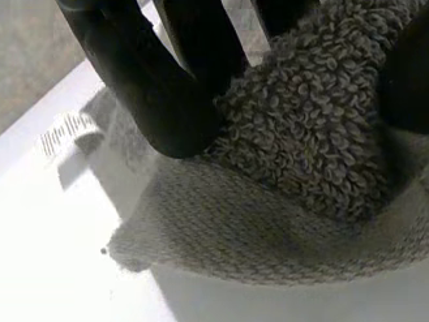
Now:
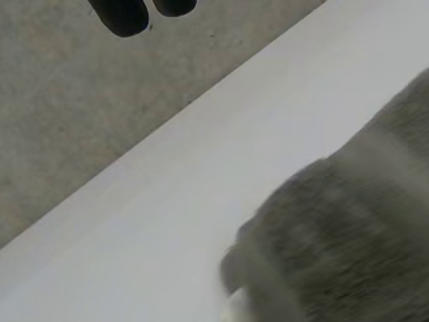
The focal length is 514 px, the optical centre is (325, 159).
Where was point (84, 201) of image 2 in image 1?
[5, 145]
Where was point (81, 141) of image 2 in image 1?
out of view
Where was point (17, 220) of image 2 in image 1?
out of view
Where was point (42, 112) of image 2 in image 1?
out of view
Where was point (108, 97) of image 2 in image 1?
[19, 30]
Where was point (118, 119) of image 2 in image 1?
[33, 55]
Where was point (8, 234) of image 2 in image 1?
out of view
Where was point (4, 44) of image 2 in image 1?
out of view
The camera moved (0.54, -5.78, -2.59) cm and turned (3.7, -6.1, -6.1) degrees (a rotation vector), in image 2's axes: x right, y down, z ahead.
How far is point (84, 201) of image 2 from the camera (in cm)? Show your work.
In image 1: (5, 145)
Lens distortion: small
Without the rotation = (5, 145) rotated by (-3.7, 6.1, 6.1) degrees = (78, 149)
Disparity in y = 149 − 201 = -52 px
Pixels from centre = 149 − 159 = -10 px
Depth = (focal length × move down − pixels from centre × move ahead) ÷ disparity = (514 × (-5.78) − (-10) × (-2.59)) ÷ (-52) = (-2970.92 − 25.9) ÷ (-52) = -2996.82 ÷ (-52) = 57.6 cm
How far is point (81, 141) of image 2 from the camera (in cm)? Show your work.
In image 1: out of view, so can't triangulate
Depth ≈ 60.7 cm
